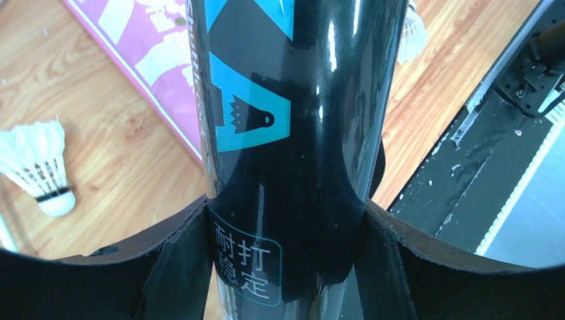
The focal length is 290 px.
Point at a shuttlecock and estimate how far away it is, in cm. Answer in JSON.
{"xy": [32, 143], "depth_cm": 23.9}
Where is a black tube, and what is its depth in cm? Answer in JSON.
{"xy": [293, 59], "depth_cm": 7.3}
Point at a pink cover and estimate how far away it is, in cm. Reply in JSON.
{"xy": [132, 27], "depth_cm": 29.6}
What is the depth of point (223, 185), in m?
0.098
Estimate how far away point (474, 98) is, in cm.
38.5
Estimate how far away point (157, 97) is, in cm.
29.3
